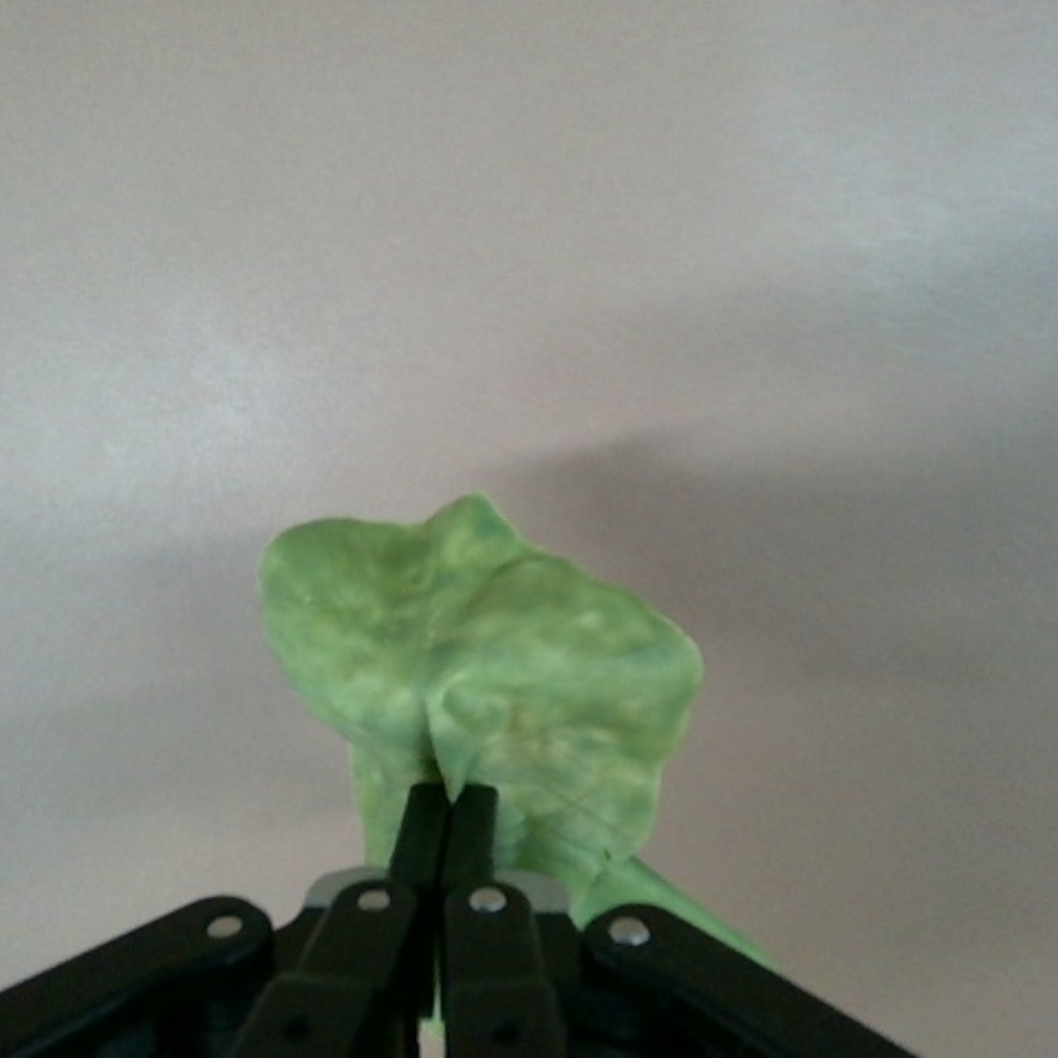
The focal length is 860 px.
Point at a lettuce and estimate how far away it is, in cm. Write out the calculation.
Position in the image: (457, 649)
Edges: (354, 776), (689, 709)
Apparent span = sqrt((689 - 354)^2 + (776 - 709)^2) = 342 px
Physical span: about 6.4 cm
Distance from the camera = focal length * physical span / apparent span = 860 * 6.4 / 342 = 16.1 cm
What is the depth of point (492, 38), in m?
0.284
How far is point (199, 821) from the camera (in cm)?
34.1
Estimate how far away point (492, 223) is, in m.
0.295
